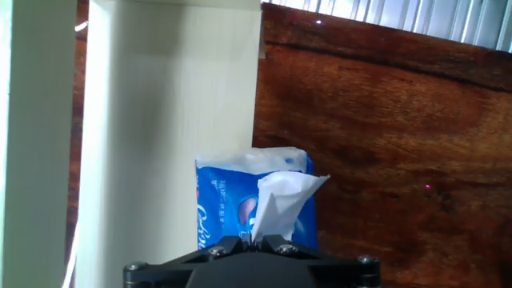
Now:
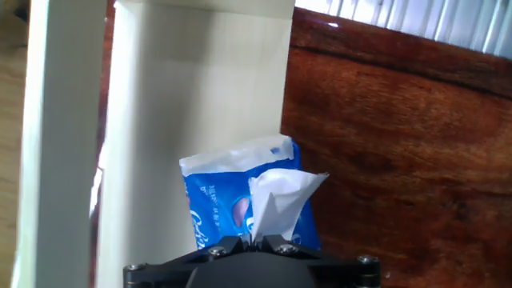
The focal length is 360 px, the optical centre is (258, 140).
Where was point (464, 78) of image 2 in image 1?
[444, 69]
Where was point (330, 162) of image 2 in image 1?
[316, 157]
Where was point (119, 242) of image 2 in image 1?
[98, 237]
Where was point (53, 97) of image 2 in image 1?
[19, 89]
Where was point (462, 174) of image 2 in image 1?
[445, 164]
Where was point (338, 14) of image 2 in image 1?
[317, 10]
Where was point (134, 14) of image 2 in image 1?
[108, 11]
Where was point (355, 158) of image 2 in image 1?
[339, 152]
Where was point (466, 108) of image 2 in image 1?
[447, 99]
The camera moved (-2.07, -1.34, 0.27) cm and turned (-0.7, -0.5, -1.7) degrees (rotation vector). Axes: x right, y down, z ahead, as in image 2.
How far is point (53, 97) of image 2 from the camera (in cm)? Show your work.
In image 1: (19, 89)
Lens distortion: small
Corrected for the turn = (19, 89) rotated by (0.7, 0.5, 1.7) degrees = (25, 78)
Parallax in x = 25 - 53 = -28 px
Pixels from centre = 25 - 258 = -233 px
Depth = (focal length * move right - pixels from centre * move ahead) / parallax = (360 * (-2.07) - (-233) * 0.27) / (-28) = (-745.2 - (-62.91)) / (-28) = -682.29 / (-28) = 24.4 cm
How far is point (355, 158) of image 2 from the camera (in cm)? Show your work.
In image 1: (339, 152)
Lens distortion: small
Corrected for the turn = (339, 152) rotated by (0.7, 0.5, 1.7) degrees = (342, 150)
Parallax in x = 342 - 355 = -13 px
Pixels from centre = 342 - 258 = 84 px
Depth = (focal length * move right - pixels from centre * move ahead) / parallax = (360 * (-2.07) - 84 * 0.27) / (-13) = (-745.2 - 22.68) / (-13) = -767.88 / (-13) = 59.1 cm
